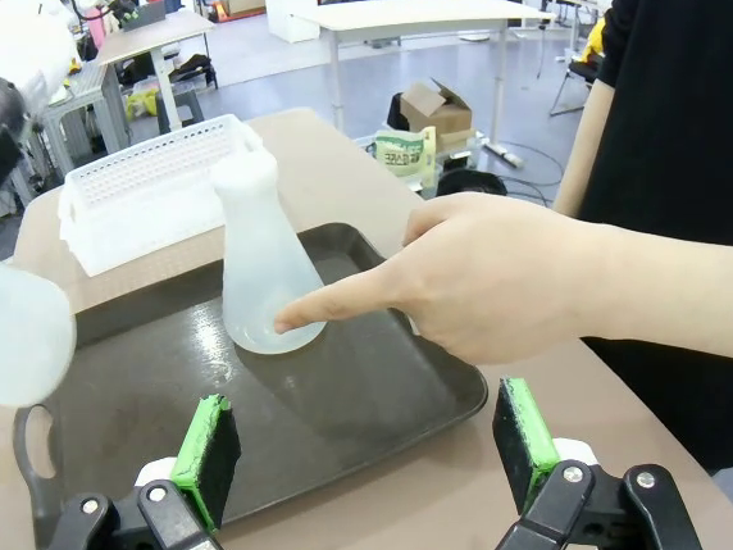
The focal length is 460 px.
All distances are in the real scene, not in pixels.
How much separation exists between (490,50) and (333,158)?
182.11 inches

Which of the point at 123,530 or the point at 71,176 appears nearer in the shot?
the point at 123,530

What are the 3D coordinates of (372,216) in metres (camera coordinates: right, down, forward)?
(0.007, -0.075, 0.593)

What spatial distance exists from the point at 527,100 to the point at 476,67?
98.0 cm

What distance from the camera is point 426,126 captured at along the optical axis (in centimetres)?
215.1

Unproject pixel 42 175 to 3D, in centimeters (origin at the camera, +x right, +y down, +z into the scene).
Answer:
(-182.5, -58.4, 214.6)

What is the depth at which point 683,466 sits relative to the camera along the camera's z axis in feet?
1.000

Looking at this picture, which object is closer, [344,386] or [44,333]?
[44,333]

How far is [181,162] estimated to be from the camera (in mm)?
688

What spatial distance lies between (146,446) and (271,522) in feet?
0.431

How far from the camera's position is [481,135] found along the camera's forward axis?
252.3 centimetres

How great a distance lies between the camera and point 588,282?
197 millimetres

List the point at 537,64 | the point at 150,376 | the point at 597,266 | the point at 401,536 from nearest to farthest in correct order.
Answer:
the point at 597,266
the point at 401,536
the point at 150,376
the point at 537,64

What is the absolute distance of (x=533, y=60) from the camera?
161.29 inches

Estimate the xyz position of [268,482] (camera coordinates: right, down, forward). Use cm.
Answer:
(-7.5, 15.8, 32.6)

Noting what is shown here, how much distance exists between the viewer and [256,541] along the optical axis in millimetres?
292

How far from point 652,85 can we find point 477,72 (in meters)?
3.985

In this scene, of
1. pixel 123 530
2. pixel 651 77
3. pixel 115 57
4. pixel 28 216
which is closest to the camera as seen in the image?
pixel 123 530

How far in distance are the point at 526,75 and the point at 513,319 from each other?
4165 mm

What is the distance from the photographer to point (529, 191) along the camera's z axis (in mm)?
2264

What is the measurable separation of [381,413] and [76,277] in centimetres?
44.2

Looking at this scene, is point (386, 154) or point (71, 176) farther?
point (386, 154)

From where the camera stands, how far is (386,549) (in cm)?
28.6
